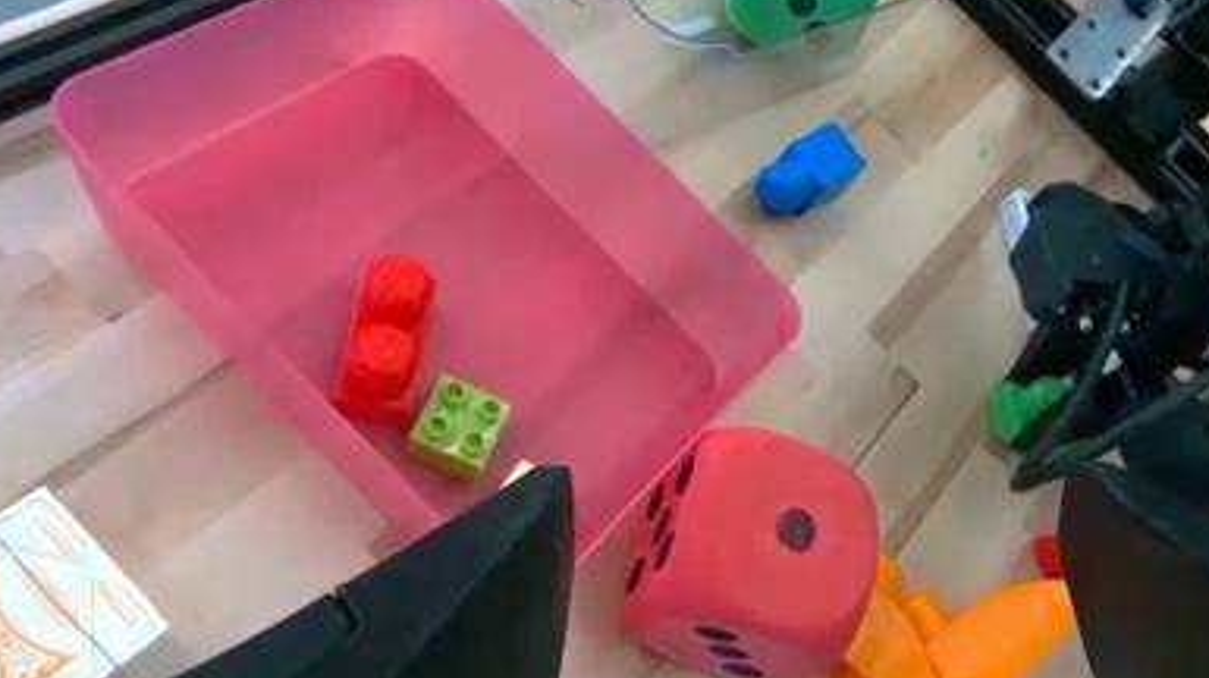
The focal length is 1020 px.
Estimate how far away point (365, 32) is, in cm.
47.8
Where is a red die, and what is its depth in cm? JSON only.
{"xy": [758, 538], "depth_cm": 38.4}
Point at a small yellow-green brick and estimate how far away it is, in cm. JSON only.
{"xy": [456, 428], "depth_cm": 41.2}
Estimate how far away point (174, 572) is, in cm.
36.7
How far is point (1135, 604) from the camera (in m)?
0.090
